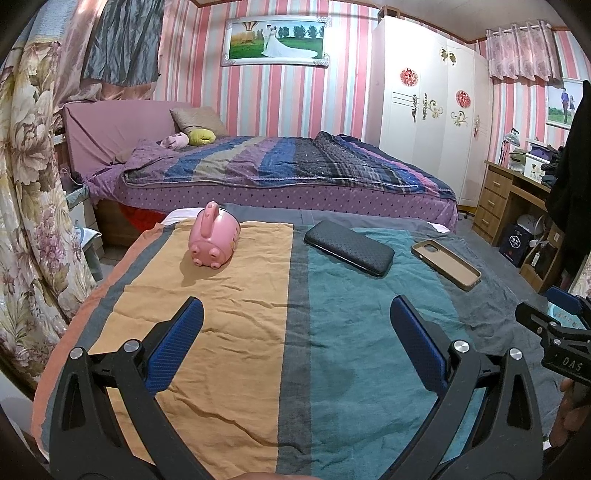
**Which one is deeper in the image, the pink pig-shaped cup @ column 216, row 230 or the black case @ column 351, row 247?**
The black case lies farther out.

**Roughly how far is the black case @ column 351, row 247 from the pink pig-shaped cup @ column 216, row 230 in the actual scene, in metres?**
Roughly 0.218m.

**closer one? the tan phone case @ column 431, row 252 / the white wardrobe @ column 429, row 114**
That's the tan phone case.

